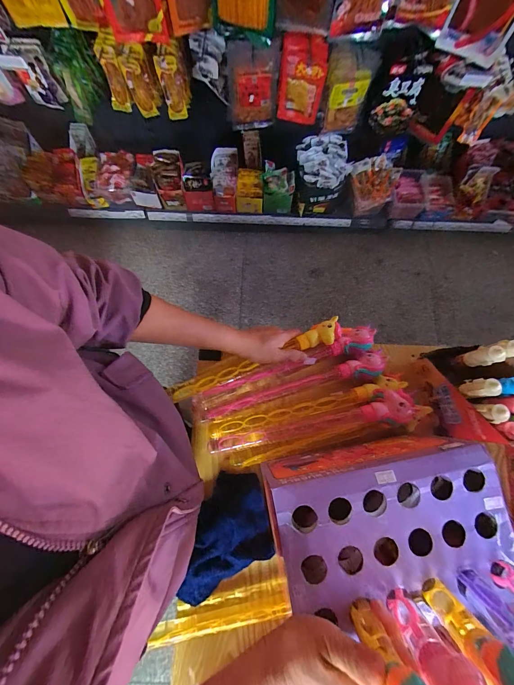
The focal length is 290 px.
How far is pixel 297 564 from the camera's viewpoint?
1.005ft

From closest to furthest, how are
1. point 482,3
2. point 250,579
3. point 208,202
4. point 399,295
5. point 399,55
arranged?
point 250,579 → point 482,3 → point 399,55 → point 208,202 → point 399,295

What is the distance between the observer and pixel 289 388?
1.671ft

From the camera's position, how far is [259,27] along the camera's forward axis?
84.4 cm

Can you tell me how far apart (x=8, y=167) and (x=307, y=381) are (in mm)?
1628

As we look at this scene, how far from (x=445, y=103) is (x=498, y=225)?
647mm

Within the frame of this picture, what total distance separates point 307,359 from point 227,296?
104.5 centimetres

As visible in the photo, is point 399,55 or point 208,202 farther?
point 208,202

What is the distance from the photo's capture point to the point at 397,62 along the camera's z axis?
93.0cm

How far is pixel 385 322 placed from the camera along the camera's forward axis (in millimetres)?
1420

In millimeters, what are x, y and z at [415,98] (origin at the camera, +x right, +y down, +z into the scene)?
(562, -868, 1039)

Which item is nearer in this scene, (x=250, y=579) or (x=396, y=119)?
(x=250, y=579)

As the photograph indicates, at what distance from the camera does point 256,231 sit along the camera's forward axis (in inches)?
58.89

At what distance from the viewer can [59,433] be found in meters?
0.17

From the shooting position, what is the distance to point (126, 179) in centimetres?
130.1

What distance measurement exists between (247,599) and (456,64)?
1543 mm

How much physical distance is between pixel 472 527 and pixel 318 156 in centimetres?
132.6

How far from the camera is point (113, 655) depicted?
13.1 centimetres

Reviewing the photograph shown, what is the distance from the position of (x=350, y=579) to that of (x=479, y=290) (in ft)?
5.76

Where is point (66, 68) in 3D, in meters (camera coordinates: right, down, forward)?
(-0.633, -0.912, 0.971)

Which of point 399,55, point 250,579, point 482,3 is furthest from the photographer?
point 399,55

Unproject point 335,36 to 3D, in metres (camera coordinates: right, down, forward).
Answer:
(0.223, -0.875, 0.836)

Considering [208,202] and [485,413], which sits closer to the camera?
[485,413]
